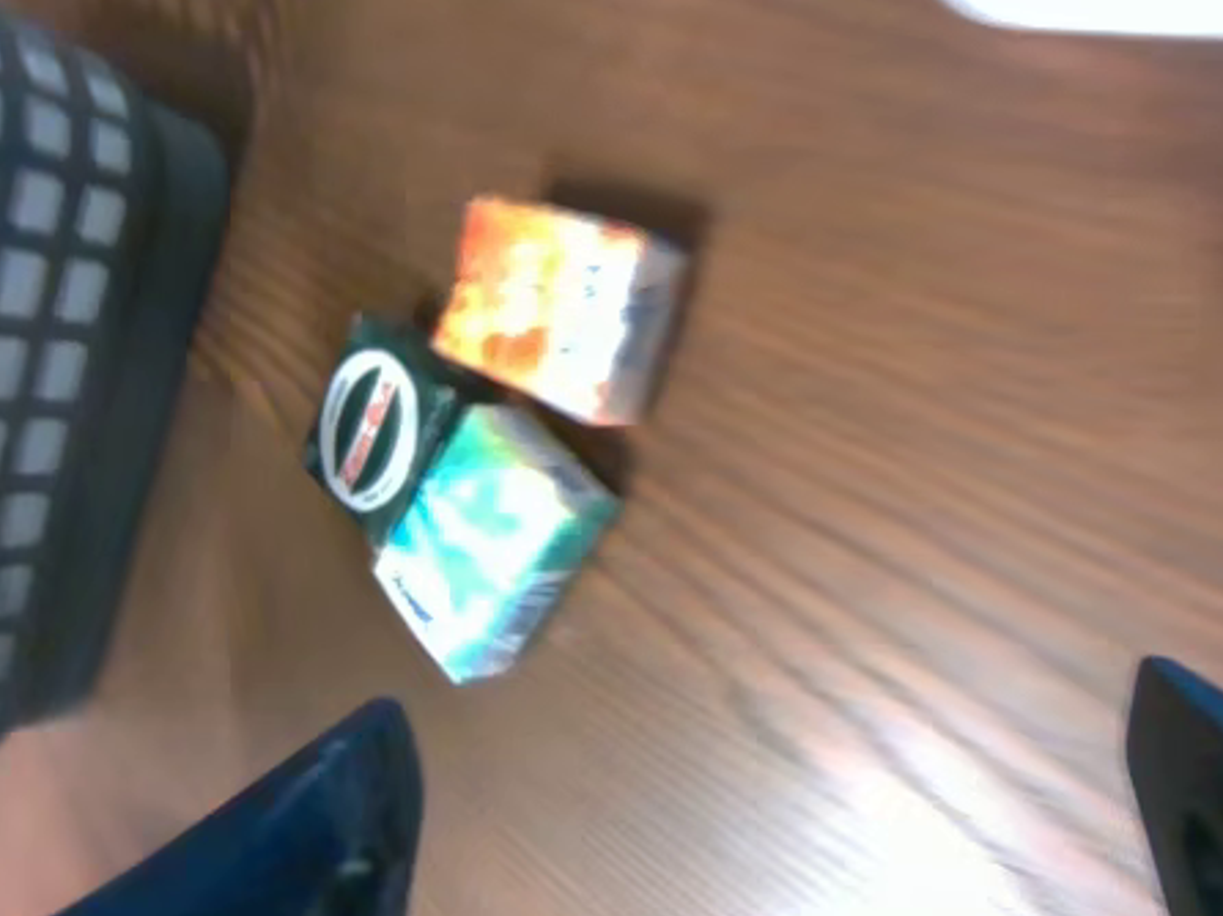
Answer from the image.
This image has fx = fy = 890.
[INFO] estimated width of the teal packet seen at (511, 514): 5.6 centimeters
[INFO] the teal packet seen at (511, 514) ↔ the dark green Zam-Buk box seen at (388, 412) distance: 7.1 centimeters
